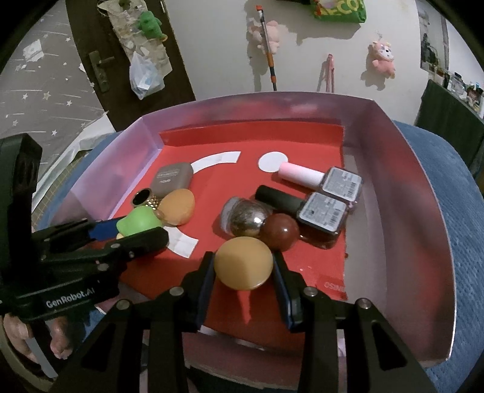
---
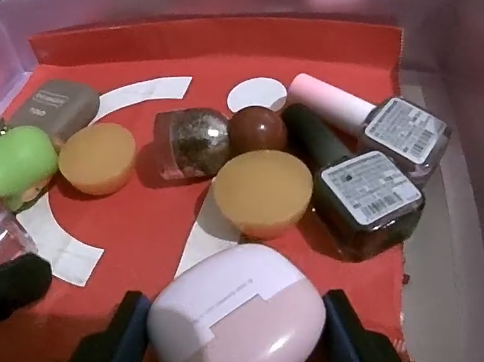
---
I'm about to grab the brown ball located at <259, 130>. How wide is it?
2.4 centimeters.
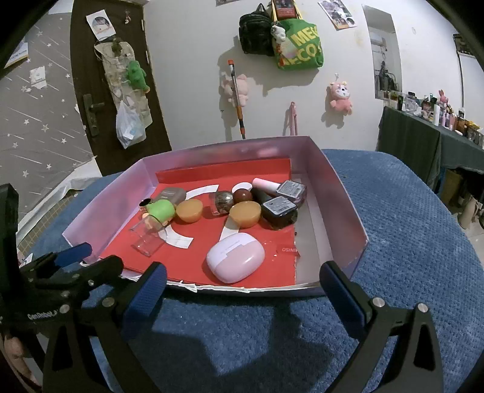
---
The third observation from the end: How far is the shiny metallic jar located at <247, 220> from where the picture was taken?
12.9 centimeters.
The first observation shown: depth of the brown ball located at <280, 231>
11.8 centimeters.
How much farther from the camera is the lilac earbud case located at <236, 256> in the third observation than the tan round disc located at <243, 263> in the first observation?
4.5 centimeters.
